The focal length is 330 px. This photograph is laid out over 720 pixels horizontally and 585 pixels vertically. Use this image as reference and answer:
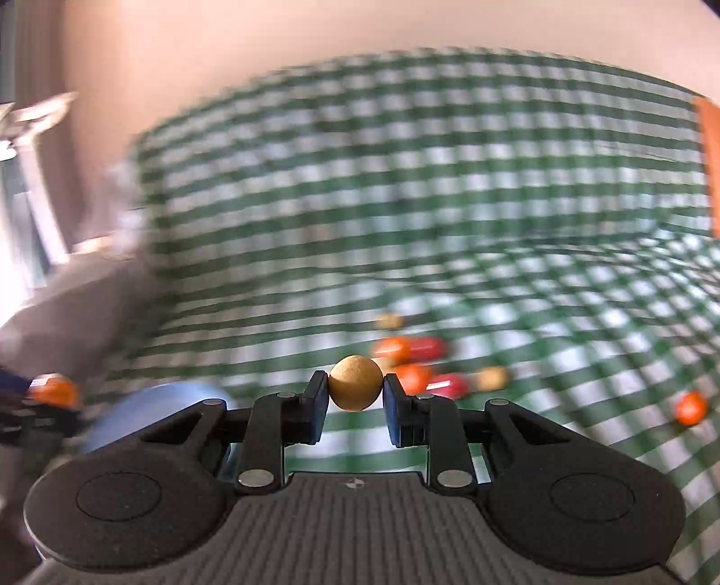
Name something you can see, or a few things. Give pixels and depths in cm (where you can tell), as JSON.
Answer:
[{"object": "small tan round fruit", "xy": [356, 389], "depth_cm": 12.7}, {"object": "lone orange fruit", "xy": [691, 407]}]

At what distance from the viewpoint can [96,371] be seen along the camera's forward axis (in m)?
0.417

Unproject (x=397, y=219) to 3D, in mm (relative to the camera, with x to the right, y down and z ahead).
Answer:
(76, -153, 616)

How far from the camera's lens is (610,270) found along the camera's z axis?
1.467 feet

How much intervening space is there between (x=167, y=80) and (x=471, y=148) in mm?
824

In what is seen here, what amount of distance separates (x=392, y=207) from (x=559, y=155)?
1.170ft

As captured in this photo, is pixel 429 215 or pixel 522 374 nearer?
pixel 522 374

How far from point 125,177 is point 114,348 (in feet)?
1.457

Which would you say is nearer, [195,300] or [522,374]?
[522,374]

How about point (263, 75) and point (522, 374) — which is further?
point (263, 75)

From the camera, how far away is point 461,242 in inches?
24.30

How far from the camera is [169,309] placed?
23.92 inches

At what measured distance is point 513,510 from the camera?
4.5 centimetres

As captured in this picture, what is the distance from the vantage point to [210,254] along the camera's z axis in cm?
66.1

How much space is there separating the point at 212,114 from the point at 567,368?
2.507 feet

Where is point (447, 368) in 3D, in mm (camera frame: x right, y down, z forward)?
(102, 75, 364)

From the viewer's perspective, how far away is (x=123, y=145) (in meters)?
0.779

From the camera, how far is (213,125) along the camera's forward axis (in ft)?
1.937
